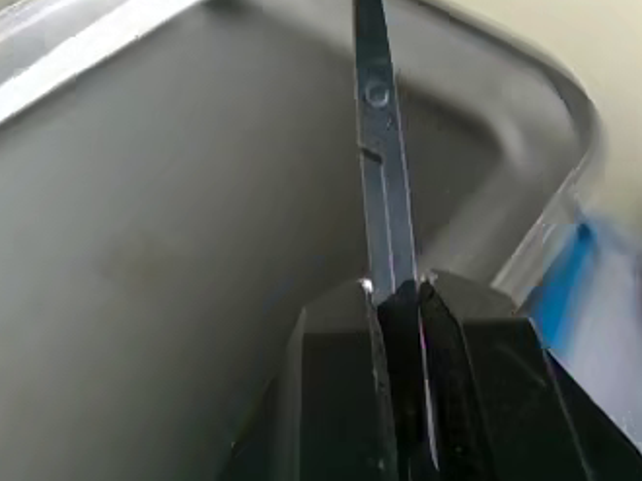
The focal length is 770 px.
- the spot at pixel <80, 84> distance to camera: 0.313 meters
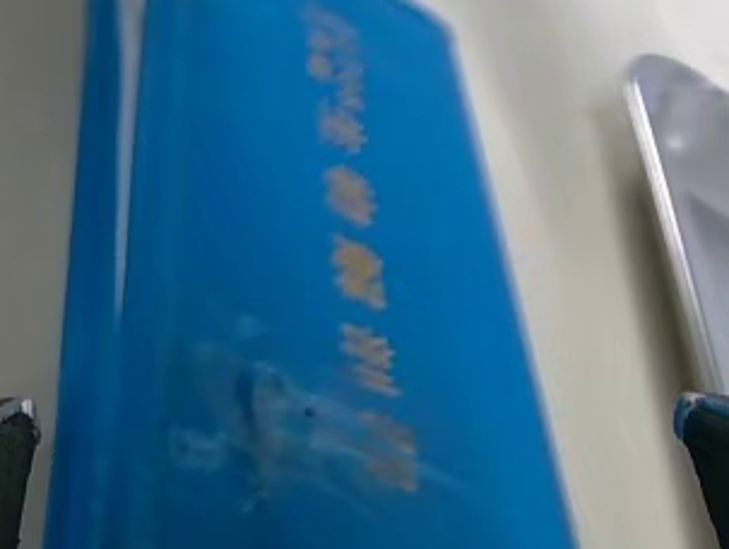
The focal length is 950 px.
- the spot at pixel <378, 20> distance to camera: 0.210 meters
